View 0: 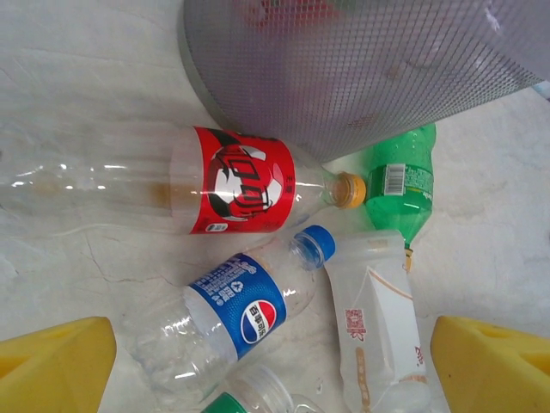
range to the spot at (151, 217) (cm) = 24
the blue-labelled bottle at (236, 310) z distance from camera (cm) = 19
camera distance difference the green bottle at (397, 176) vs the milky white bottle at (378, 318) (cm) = 6
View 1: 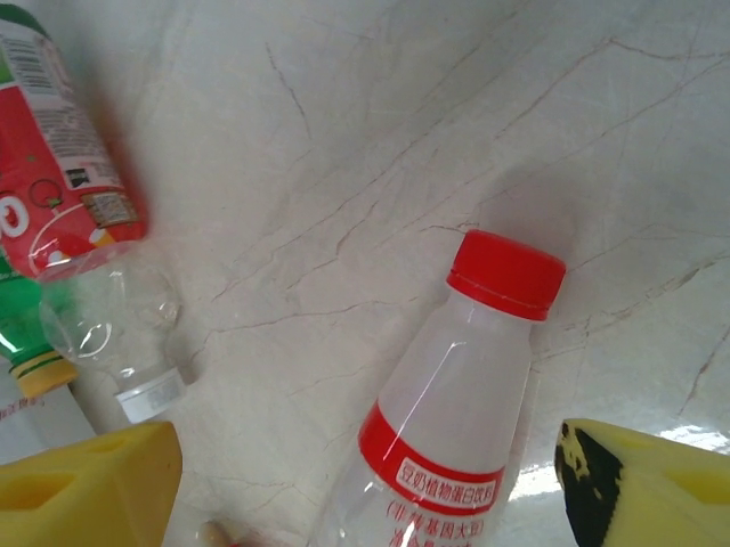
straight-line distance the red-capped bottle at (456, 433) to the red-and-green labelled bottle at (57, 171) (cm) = 20
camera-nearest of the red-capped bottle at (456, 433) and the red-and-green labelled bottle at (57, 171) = red-capped bottle
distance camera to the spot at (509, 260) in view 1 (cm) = 12
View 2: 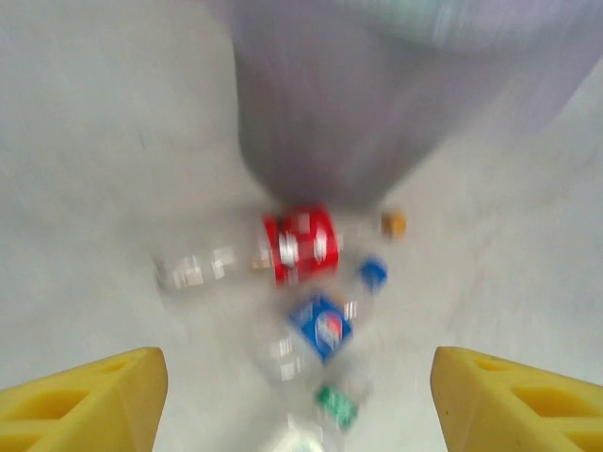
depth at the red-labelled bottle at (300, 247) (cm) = 34
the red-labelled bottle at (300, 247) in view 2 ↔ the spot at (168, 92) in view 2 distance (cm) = 28
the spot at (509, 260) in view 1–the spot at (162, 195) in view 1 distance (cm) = 19
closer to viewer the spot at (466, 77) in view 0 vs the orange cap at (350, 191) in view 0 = spot at (466, 77) in view 0
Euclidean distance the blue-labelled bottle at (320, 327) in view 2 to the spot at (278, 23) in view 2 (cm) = 24
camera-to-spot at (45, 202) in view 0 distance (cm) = 21
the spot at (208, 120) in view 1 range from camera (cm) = 21
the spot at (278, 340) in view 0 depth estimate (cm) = 27
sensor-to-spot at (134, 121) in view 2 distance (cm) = 44
